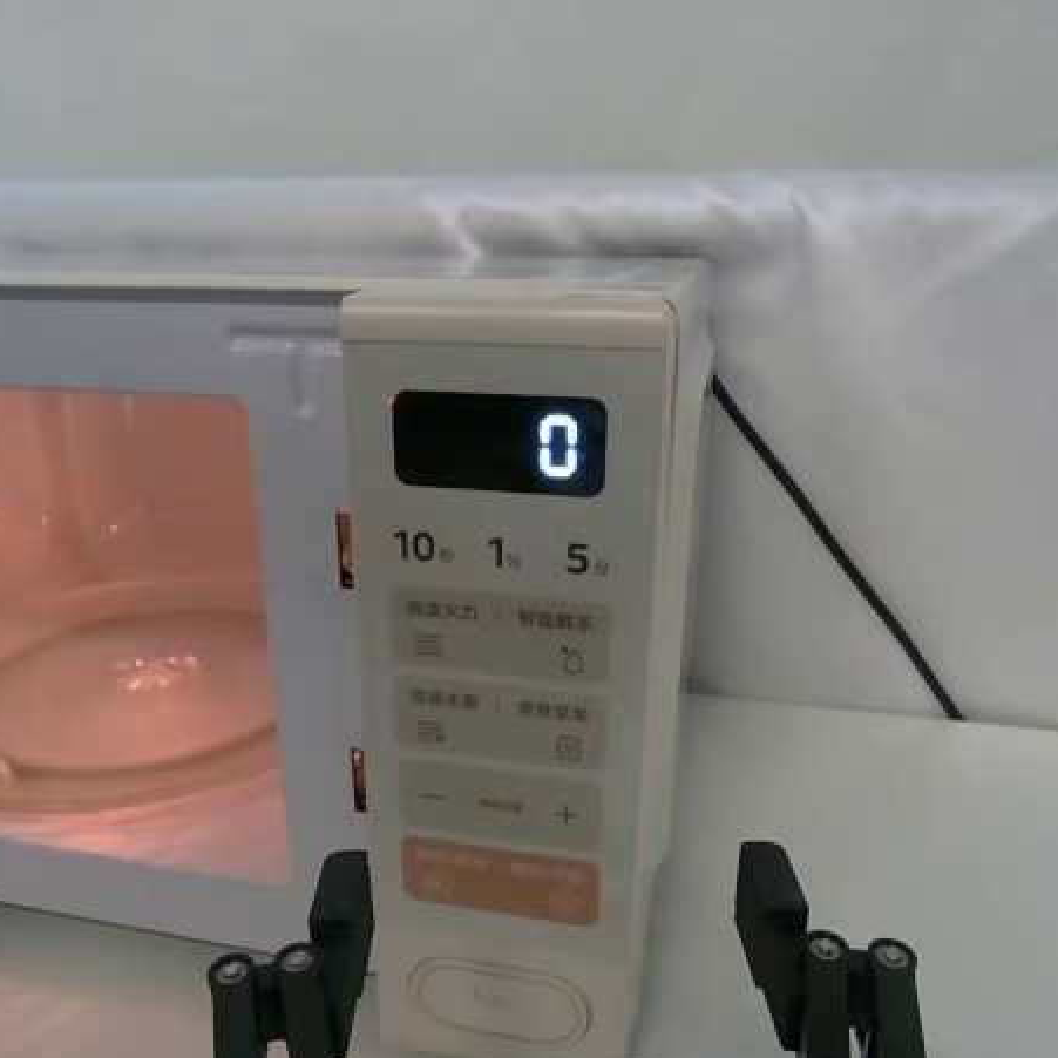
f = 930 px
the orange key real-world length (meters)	0.058
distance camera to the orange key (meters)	0.268
